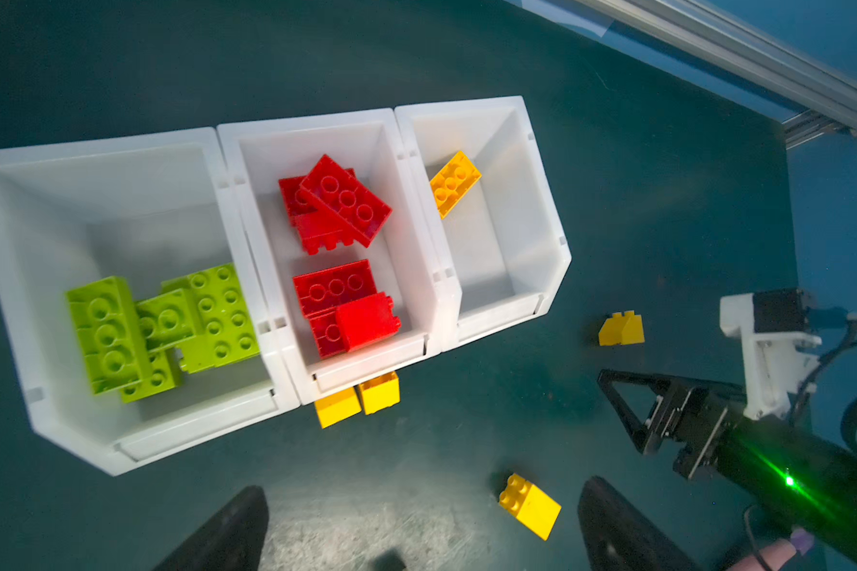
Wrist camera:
Input: After a left-right flip of the image, is the yellow lego located at column 529, row 505 to the right or left of the red lego located at column 334, row 190?
Output: left
Input: Should a gripper that must stay clear of the yellow lego located at column 529, row 505 avoid moving right from the red lego located at column 334, row 190, as seen by the camera?
Output: yes
